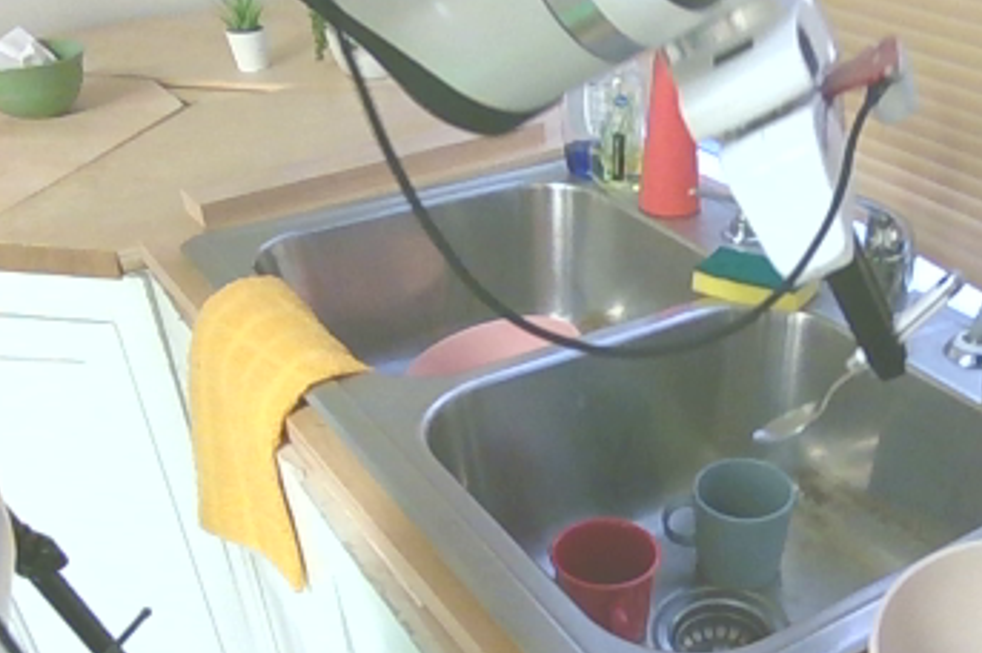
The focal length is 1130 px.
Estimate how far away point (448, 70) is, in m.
0.52
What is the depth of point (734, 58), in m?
0.54
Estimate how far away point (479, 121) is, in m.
0.54
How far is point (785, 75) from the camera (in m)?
0.52
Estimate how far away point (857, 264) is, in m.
0.63
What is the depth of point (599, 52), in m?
0.50
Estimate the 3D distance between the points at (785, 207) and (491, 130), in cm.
14.9
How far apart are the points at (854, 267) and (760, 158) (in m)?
0.12
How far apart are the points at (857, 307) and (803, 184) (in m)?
0.13
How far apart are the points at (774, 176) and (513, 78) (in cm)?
12.8
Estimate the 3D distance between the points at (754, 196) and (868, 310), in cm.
13.4
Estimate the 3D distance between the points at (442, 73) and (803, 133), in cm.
16.8
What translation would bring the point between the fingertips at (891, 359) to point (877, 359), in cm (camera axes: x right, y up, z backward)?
-1.0, -0.1, 0.9
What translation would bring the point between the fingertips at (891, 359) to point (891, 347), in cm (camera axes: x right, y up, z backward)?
-0.3, 0.5, 1.5
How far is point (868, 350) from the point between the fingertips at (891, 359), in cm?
2.0
